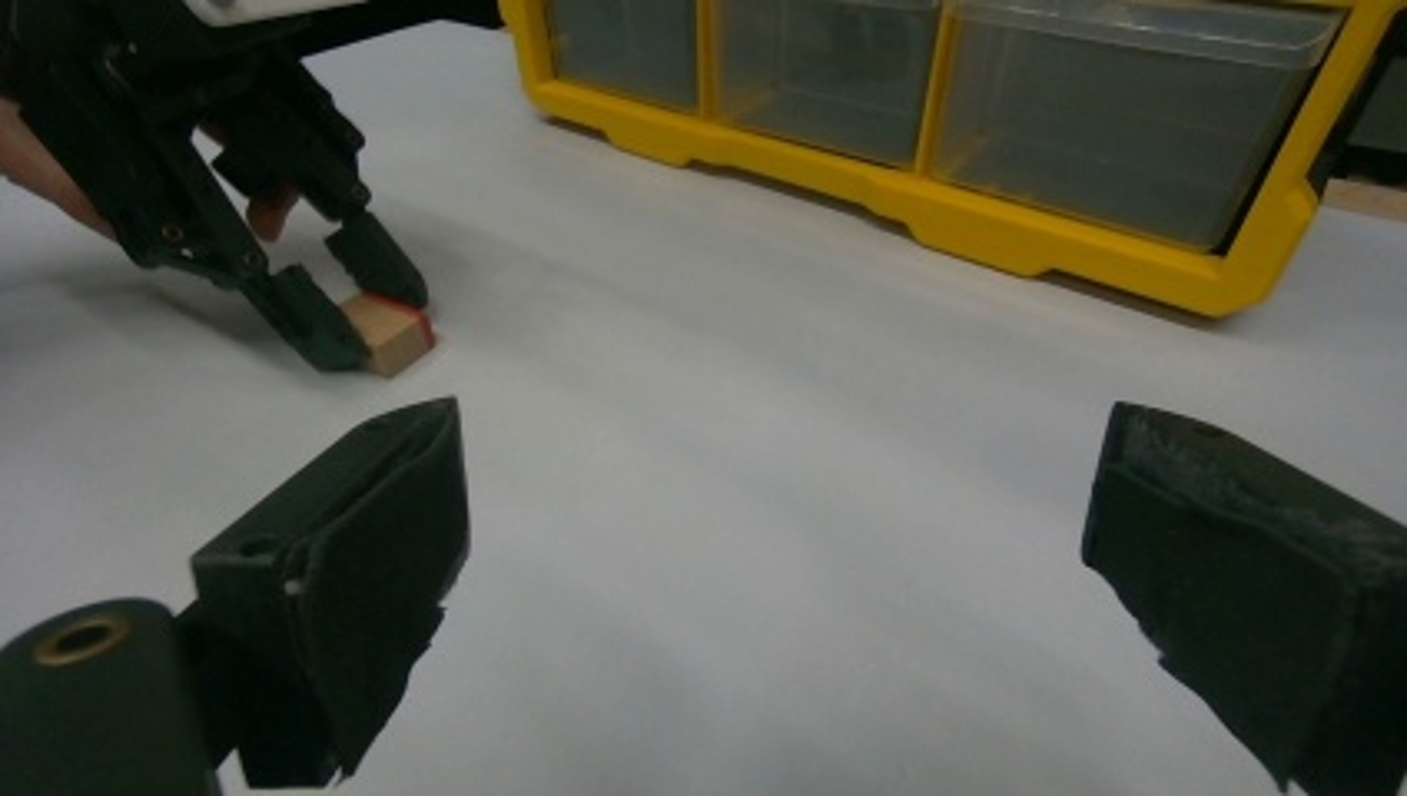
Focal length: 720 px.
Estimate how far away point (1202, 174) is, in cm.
24.6
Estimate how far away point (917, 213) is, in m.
0.315
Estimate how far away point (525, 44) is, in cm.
42.3
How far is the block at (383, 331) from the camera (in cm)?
24.7
